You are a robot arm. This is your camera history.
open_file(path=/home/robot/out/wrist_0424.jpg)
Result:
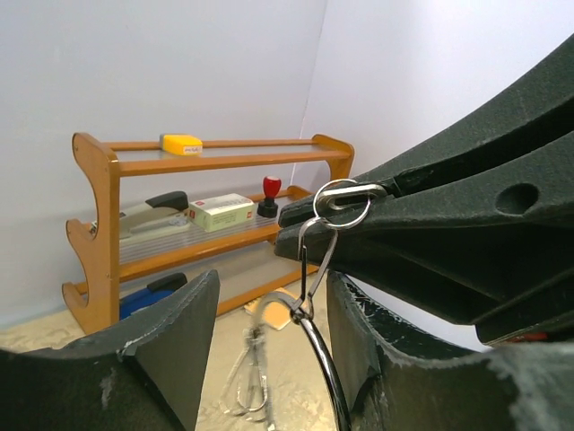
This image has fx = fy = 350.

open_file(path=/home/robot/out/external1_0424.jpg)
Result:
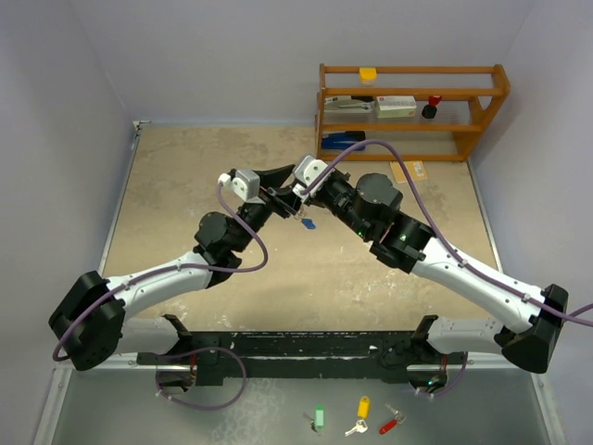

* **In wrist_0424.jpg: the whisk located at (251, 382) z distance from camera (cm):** 50.1
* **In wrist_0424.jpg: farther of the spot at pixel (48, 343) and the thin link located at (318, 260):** spot at pixel (48, 343)
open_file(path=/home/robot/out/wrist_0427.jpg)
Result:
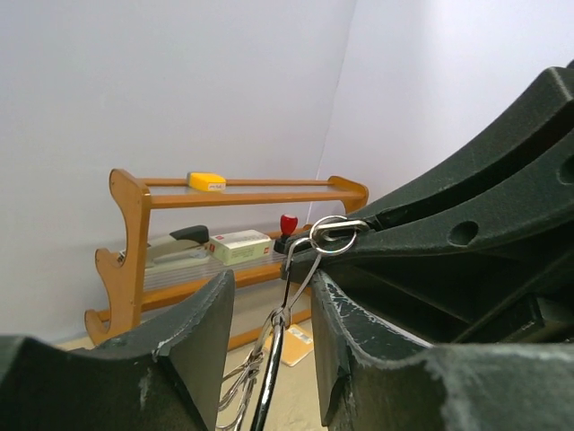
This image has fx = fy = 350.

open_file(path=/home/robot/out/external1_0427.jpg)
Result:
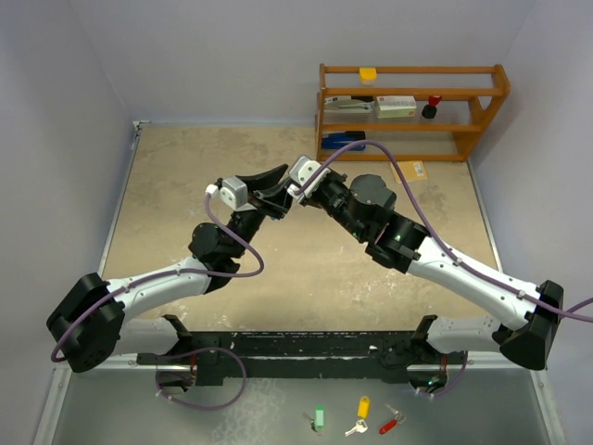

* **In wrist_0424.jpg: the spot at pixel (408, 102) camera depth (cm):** 68.6
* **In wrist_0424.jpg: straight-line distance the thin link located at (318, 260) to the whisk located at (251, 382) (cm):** 43.6
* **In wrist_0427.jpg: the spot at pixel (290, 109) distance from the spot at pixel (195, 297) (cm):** 72.9
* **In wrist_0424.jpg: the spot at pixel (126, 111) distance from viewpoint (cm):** 55.3
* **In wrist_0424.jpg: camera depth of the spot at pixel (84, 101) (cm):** 50.6
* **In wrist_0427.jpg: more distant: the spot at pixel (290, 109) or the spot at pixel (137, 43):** spot at pixel (290, 109)
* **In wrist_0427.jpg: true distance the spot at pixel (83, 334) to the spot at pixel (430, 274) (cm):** 64.3
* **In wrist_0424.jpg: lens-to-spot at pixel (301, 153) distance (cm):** 61.5
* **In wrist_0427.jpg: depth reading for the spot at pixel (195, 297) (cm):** 10.8
